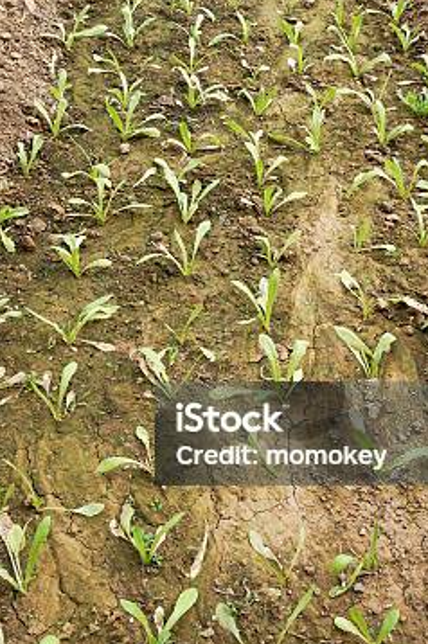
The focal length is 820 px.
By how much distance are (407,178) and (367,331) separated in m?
1.13

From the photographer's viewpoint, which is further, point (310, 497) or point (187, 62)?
point (187, 62)

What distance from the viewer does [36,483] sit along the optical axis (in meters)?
3.12

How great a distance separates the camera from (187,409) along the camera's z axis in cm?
335

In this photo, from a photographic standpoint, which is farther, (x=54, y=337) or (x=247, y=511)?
(x=54, y=337)

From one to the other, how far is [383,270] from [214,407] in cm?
111

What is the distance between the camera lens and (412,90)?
4936 millimetres

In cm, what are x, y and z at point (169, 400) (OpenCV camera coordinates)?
(-18, 31, 337)

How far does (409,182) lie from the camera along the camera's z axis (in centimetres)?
432

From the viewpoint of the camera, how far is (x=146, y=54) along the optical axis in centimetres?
516

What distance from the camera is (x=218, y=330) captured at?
3.64 m

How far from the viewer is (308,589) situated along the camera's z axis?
9.29ft

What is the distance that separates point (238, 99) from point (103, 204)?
1.21 m

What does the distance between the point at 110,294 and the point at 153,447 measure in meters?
0.86

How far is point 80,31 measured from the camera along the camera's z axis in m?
5.26

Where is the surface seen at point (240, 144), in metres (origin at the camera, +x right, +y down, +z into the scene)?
(0.15, -0.99, 4.54)

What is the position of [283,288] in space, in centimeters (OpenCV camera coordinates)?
(32, -16, 379)

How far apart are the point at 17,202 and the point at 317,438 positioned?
2.02 metres

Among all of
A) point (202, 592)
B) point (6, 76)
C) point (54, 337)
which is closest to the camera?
point (202, 592)

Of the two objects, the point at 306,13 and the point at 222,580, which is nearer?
the point at 222,580

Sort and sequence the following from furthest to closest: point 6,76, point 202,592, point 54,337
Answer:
point 6,76, point 54,337, point 202,592

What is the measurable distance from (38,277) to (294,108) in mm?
1901

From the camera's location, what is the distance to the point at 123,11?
5.24m
